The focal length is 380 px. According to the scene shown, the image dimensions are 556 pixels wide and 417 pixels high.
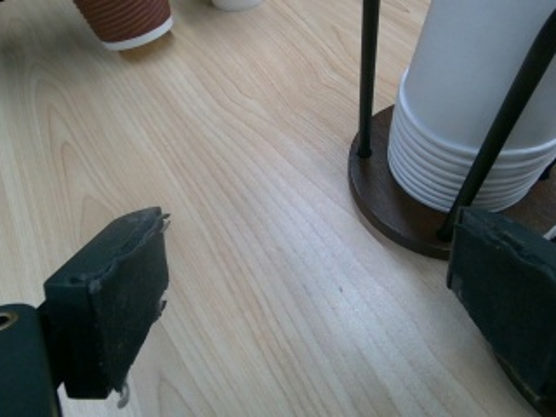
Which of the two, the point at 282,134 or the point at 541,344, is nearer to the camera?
the point at 541,344

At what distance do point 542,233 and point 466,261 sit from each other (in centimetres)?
12.0

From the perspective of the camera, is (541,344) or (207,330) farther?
(207,330)

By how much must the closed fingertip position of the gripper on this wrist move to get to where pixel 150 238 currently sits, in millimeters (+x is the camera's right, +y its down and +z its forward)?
(-37, -2, -29)

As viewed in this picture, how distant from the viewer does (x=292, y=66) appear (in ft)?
0.931

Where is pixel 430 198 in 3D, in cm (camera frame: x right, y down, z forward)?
(7.5, -0.5, 18.6)

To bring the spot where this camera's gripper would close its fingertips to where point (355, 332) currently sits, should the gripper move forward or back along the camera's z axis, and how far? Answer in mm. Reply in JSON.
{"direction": "forward", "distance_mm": 63}

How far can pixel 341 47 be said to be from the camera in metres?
0.290

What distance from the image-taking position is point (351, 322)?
0.178 m

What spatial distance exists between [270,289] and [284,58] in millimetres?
186

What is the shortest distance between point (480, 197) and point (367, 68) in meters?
0.078

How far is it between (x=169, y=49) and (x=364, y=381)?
0.288 metres

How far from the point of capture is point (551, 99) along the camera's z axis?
0.432 ft

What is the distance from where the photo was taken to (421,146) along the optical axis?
169mm

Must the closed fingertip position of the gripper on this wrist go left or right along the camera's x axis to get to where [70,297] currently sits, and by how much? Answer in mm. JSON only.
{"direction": "left", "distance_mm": 43}

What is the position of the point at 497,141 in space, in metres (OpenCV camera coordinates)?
(0.074, -0.022, 0.126)

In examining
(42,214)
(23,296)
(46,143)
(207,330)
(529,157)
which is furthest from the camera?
(46,143)

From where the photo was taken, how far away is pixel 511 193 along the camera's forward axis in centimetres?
17.3

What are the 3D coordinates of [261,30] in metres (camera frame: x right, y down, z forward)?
(-0.014, -0.149, 0.314)

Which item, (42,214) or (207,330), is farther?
(42,214)

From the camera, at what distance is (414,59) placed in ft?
0.533

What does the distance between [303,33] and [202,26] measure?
91 millimetres

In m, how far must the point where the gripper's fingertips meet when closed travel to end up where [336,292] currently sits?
0.084

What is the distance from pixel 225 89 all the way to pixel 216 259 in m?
0.138

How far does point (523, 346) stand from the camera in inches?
2.84

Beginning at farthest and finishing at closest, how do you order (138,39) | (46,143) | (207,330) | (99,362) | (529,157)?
1. (138,39)
2. (46,143)
3. (207,330)
4. (529,157)
5. (99,362)

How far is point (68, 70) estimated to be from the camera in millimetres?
315
